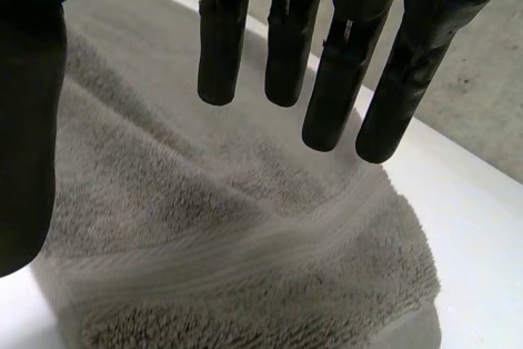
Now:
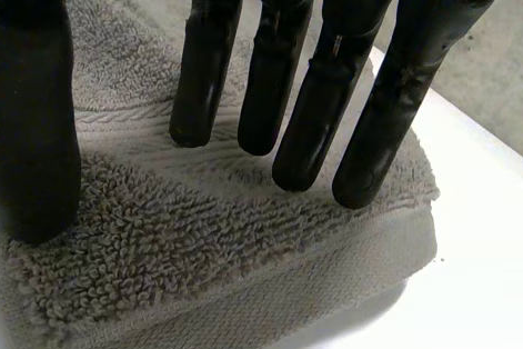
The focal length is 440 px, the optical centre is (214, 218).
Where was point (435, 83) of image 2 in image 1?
[437, 123]
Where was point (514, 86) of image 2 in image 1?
[512, 123]
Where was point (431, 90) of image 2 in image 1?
[434, 131]
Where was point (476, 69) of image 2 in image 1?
[475, 109]
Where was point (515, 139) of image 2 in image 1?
[519, 172]
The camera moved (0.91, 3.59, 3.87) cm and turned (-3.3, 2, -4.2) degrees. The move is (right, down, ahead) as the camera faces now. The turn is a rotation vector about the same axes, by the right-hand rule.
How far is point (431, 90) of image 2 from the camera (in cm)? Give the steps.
Same point in image 1: (434, 131)
Lens distortion: small
Corrected for the turn = (434, 131) rotated by (3.3, -2, 4.2) degrees = (424, 122)
Disparity in y = 122 - 90 = 32 px
Pixels from centre = 122 - 218 = -96 px
Depth = (focal length * move down - pixels from centre * move ahead) / disparity = (440 * 3.59 - (-96) * 3.87) / 32 = (1579.6 - (-371.52)) / 32 = 1951.12 / 32 = 61.0 cm
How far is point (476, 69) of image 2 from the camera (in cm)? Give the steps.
Same point in image 1: (475, 109)
Lens distortion: small
Corrected for the turn = (475, 109) rotated by (3.3, -2, 4.2) degrees = (466, 103)
Disparity in y = 103 - 69 = 34 px
Pixels from centre = 103 - 218 = -115 px
Depth = (focal length * move down - pixels from centre * move ahead) / disparity = (440 * 3.59 - (-115) * 3.87) / 34 = (1579.6 - (-445.05)) / 34 = 2024.65 / 34 = 59.5 cm
